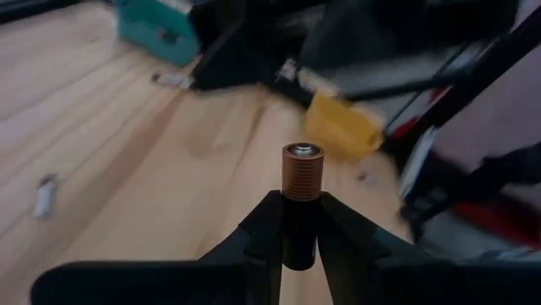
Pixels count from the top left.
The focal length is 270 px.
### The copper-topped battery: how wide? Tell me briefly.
1.4cm

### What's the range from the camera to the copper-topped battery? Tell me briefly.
It's 9.3cm away.

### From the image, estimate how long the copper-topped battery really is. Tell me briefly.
That's around 2.0cm.

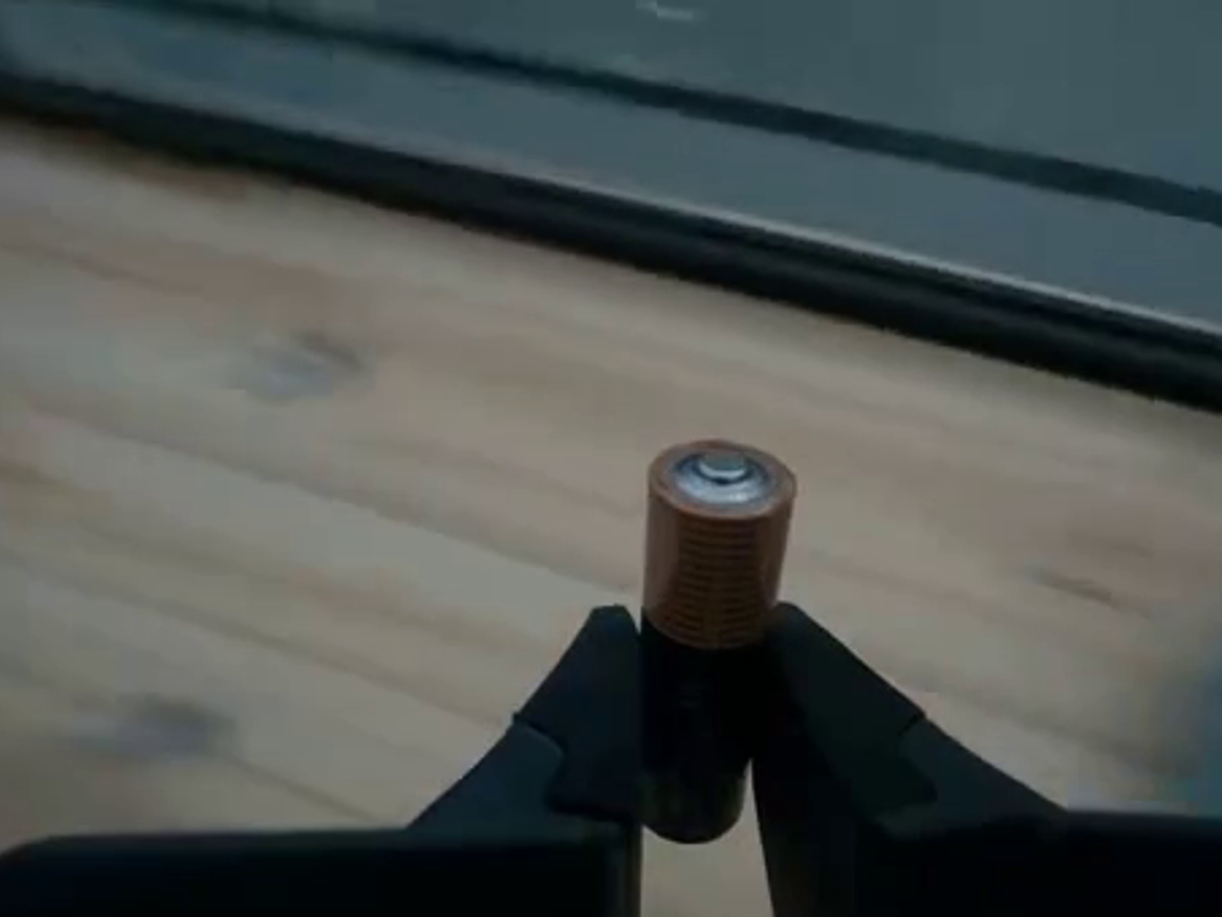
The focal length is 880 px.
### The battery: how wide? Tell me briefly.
1.3cm

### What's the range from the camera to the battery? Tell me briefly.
It's 8.3cm away.

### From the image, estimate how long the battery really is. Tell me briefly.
That's around 4.4cm.

